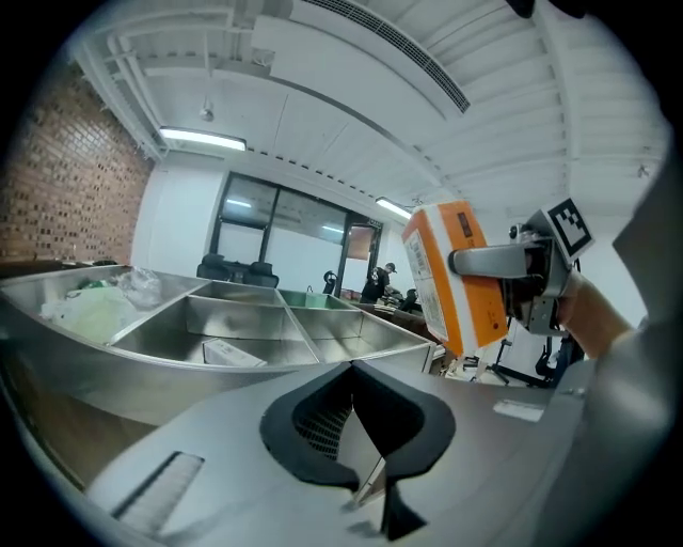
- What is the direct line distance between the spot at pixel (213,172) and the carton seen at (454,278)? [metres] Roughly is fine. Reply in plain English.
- A straight line from the spot at pixel (213,172) to the carton seen at (454,278) would be 3.1 m long.
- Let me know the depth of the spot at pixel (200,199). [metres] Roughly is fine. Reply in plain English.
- Along the camera's viewing axis, the spot at pixel (200,199) is 1.8 m out.
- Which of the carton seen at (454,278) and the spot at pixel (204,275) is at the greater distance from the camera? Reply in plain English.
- Of the carton seen at (454,278) and the spot at pixel (204,275), the more distant from the viewpoint is the spot at pixel (204,275).
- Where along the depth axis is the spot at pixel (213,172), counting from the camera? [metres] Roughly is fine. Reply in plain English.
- Measured from the camera, the spot at pixel (213,172) is 1.8 m away.
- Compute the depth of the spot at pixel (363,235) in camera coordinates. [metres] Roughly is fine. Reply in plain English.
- The spot at pixel (363,235) appears at a camera distance of 3.4 m.
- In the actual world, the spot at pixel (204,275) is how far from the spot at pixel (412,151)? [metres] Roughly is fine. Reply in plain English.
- The distance from the spot at pixel (204,275) to the spot at pixel (412,151) is 2.9 m.
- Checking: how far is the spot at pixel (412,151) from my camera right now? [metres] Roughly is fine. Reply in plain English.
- The spot at pixel (412,151) has a depth from the camera of 1.5 m.
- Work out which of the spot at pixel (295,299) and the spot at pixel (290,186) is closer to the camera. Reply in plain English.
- Between the spot at pixel (290,186) and the spot at pixel (295,299), the nearer to the camera turns out to be the spot at pixel (295,299).
